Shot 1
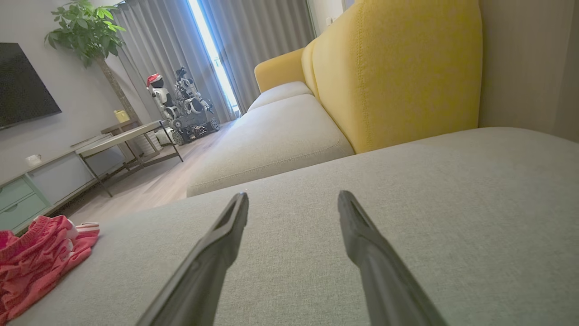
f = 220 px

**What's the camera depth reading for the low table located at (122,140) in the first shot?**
1.98 m

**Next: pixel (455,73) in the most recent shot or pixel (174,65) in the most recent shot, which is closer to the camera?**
pixel (455,73) in the most recent shot

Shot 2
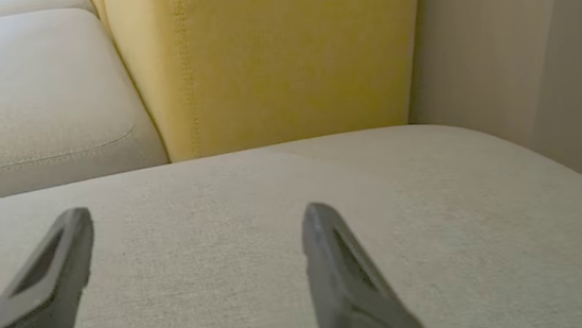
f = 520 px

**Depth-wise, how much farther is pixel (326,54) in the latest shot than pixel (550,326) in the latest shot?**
0.34 m

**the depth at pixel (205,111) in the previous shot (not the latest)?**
3.35 m

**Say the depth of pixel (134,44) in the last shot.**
0.80 m

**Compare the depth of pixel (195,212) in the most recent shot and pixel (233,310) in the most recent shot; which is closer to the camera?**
pixel (233,310) in the most recent shot

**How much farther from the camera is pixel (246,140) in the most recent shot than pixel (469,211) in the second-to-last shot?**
0.39 m

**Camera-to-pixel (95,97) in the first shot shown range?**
2.78 m

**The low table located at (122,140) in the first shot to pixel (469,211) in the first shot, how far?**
2.47 m

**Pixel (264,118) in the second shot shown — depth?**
0.63 m

